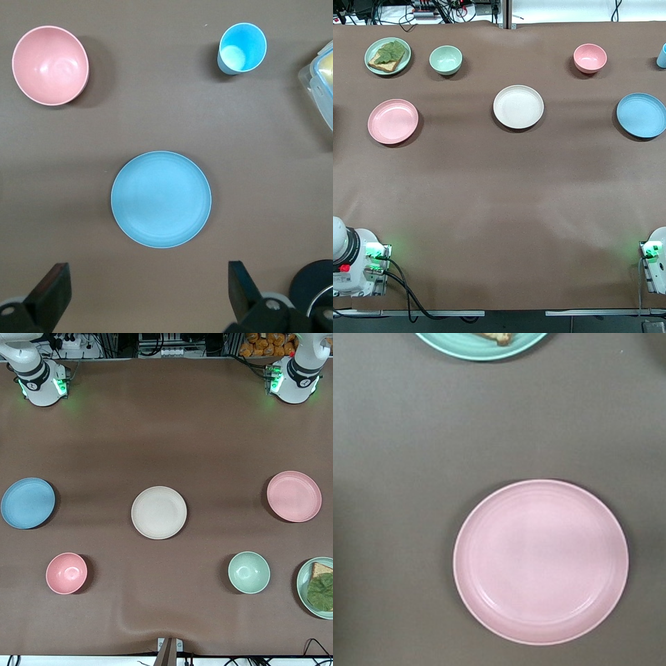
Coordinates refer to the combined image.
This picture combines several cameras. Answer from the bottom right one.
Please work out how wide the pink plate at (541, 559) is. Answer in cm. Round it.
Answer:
around 20 centimeters
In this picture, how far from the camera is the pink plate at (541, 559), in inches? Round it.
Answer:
around 22 inches
